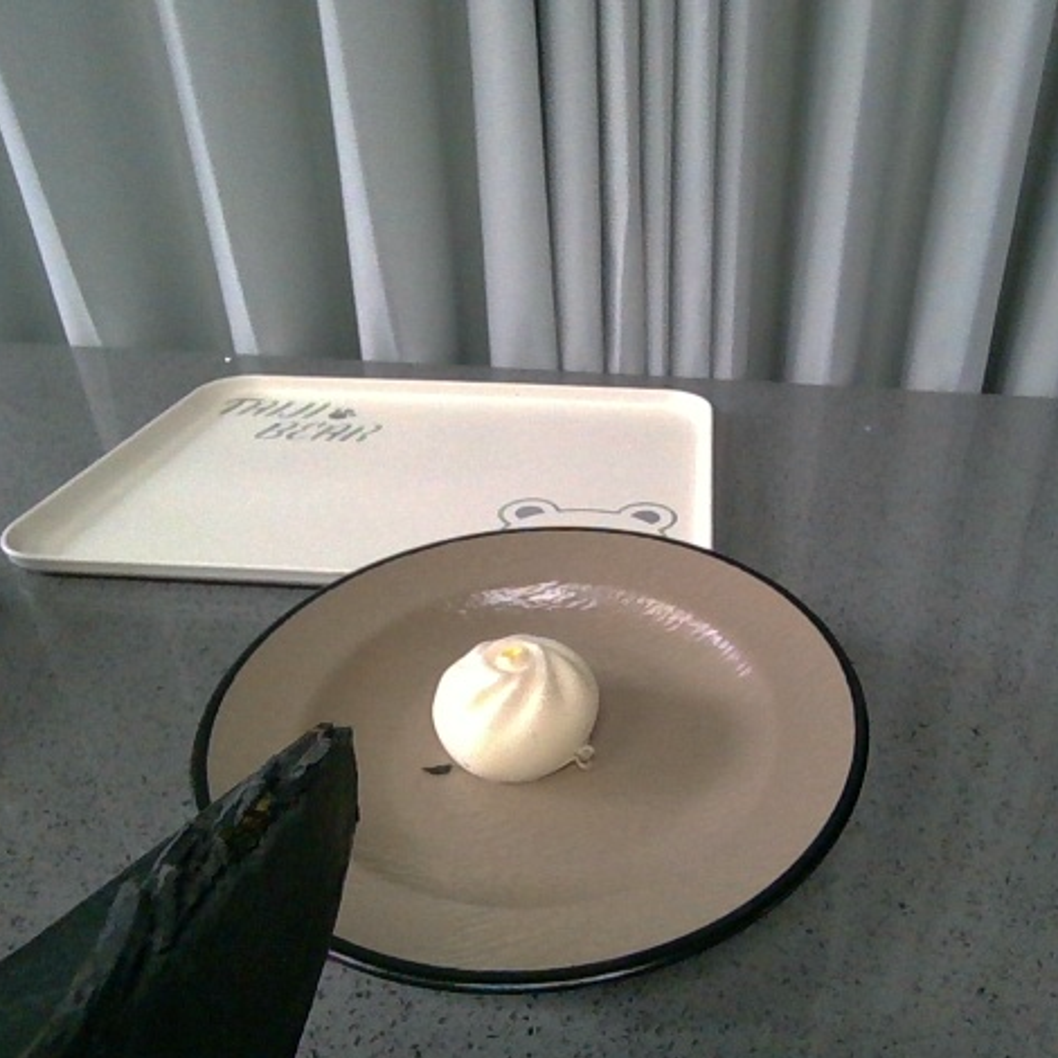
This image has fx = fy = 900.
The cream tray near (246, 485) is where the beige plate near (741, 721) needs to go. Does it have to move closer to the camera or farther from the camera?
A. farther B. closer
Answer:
A
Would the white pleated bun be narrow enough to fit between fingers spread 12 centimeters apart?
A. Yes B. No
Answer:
A
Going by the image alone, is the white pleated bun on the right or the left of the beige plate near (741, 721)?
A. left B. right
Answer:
A
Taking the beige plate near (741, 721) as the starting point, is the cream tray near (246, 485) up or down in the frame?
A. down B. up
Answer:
B
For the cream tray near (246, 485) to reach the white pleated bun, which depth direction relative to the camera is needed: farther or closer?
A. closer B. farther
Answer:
A
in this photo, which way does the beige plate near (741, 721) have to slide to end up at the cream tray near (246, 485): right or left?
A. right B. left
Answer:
B
